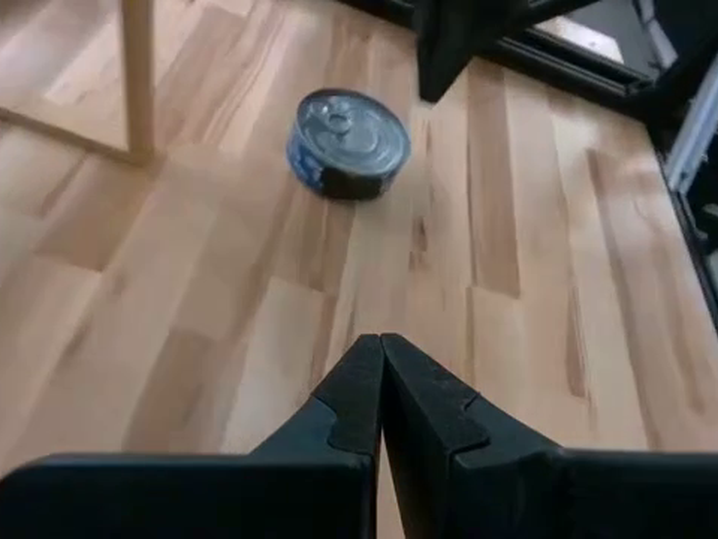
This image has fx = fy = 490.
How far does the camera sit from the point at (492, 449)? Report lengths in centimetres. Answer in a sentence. The point at (492, 449) has a depth from the camera of 5.9 cm.
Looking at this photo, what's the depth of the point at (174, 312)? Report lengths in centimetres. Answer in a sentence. The point at (174, 312) is at a depth of 26.3 cm.
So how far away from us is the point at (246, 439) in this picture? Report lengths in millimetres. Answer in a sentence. The point at (246, 439) is at a depth of 240 mm.
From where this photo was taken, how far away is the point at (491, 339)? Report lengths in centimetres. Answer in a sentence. Relative to the camera, the point at (491, 339) sits at a depth of 32.5 cm.
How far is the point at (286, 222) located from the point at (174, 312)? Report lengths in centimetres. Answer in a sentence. The Euclidean distance from the point at (286, 222) to the point at (174, 312) measures 9.7 cm.
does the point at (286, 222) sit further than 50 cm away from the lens Nope
